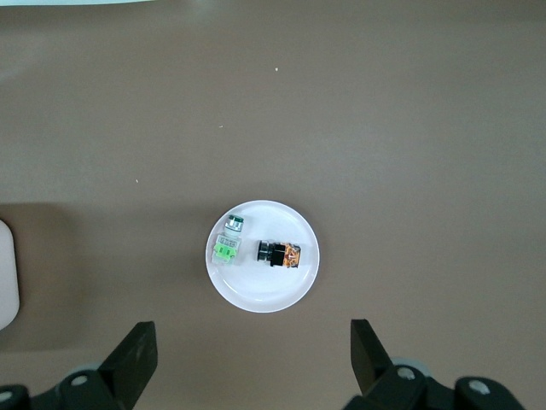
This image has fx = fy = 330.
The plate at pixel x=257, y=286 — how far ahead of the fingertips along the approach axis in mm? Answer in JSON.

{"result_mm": 376}

